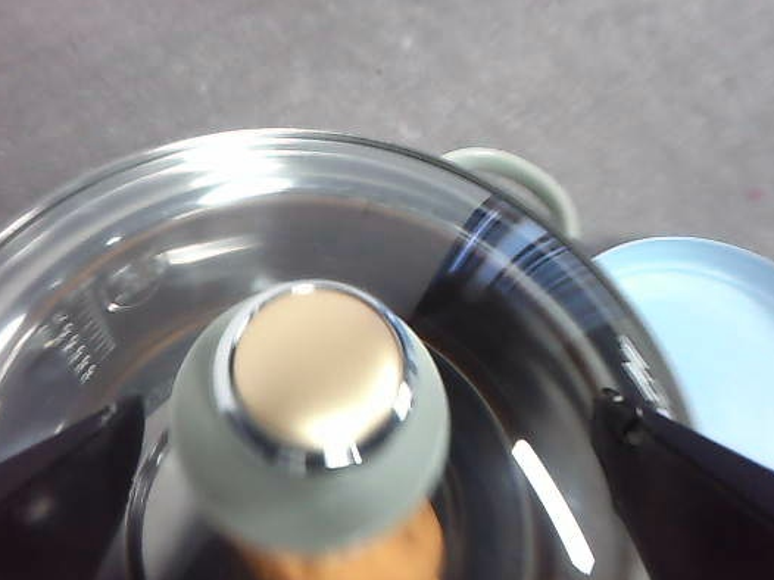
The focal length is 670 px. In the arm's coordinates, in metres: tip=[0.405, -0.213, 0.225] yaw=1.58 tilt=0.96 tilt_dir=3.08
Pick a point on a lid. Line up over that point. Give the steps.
Lid: pixel (77, 314)
Where the gripper would land: (363, 449)
Error right in the image: about -0.090 m
Error up in the image: about 0.064 m
Image right, in the arm's axes = (cos(yaw), sin(yaw)) = (cos(1.58), sin(1.58)) = (-0.009, 1.000)
Image up, in the arm's axes = (-sin(yaw), cos(yaw)) = (-1.000, -0.009)
Move = error right * image right + error up * image up = -0.090 * (-0.009, 1.000) + 0.064 * (-1.000, -0.009) = (-0.063, -0.091) m
New position = tip + move = (0.405, -0.213) + (-0.063, -0.091) = (0.342, -0.304) m
Length of the move = sqrt((-0.063)^2 + (-0.091)^2) = 0.111 m
Lined up already (within 0.02 m)? 0.111 >= 0.02, so no
